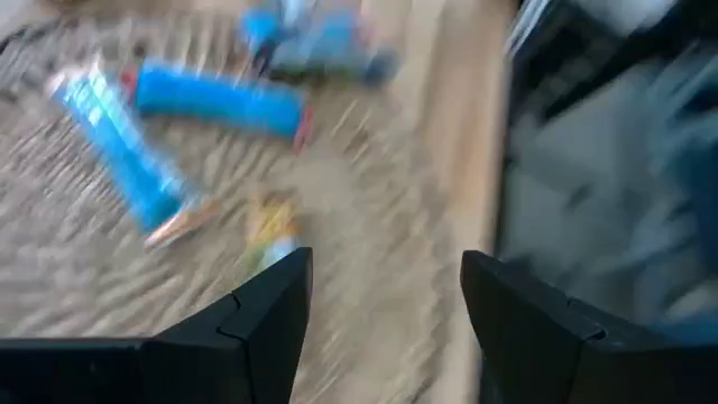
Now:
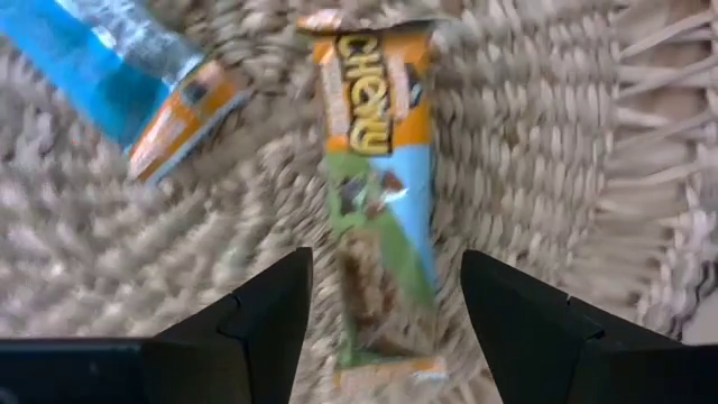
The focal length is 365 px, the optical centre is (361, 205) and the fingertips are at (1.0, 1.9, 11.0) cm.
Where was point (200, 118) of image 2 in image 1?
[187, 226]
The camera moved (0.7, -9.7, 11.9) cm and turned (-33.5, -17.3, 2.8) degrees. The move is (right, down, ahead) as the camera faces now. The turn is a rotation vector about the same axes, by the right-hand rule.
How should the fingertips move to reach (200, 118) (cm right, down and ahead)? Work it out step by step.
Match in image 1: (187, 226)
Lens distortion: small
With the camera's turn undone = (187, 226) rotated by (33.5, 17.3, -2.8) degrees = (292, 7)
Parallax in y = 7 - 118 = -111 px
Pixels from centre = 7 - 205 = -198 px
Depth = (focal length * move down - pixels from centre * move ahead) / parallax = (365 * (-9.7) - (-198) * 11.9) / (-111) = (-3540.5 - (-2356.2)) / (-111) = -1184.3 / (-111) = 10.7 cm
Right of the camera = (x - centre x) * depth / focal length = (200 - 361) * 10.7 / 365 = -4.7 cm
Down from the camera = (y - centre y) * depth / focal length = (118 - 205) * 10.7 / 365 = -2.6 cm
From the fingertips = (right, down, depth) - fingertips = (-4.7, -2.6, 10.7) - (1.0, 1.9, 11.0) = (-5.7, -4.5, -0.3) cm
Would closing now pinch that exact spot? no
